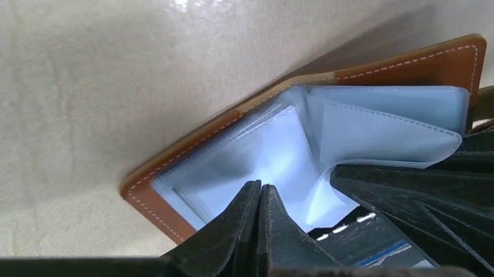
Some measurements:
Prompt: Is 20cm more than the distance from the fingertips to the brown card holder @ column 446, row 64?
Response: Yep

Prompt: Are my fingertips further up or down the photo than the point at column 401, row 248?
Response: Up

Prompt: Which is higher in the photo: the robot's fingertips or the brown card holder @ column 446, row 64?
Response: The brown card holder @ column 446, row 64

